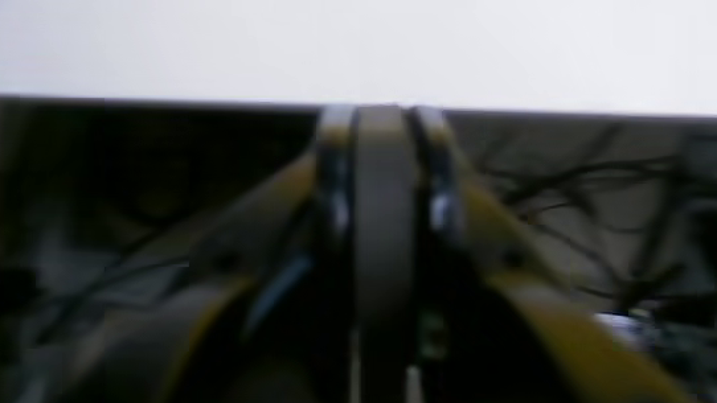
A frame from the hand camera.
Determine whether the point at (265, 103) is positioned at a distance of less than 30 centimetres from the camera.
yep

From where this photo was taken, how far away is the point at (394, 65)? I need it in centimetres. Tell me briefly.
Maybe 19.1 centimetres.

Of the two, the point at (658, 105) and the point at (244, 12), which is closest to the camera? Answer in a sentence.
I'd say the point at (658, 105).

How far into the scene is the point at (476, 54), counting from the camera? I need it in centimetres. Tell me briefly.
Around 18.7 centimetres.

From the camera, how far is the point at (308, 70)? I need it in centimetres. Tell me briefly.
Roughly 19.7 centimetres from the viewpoint.

How far is the point at (308, 70) from the point at (265, 103)? I need it in centimetres. Answer in a sentence.
It comes to 1.5 centimetres.

Given 33 centimetres, is the point at (577, 97) nearer the camera than that?
yep

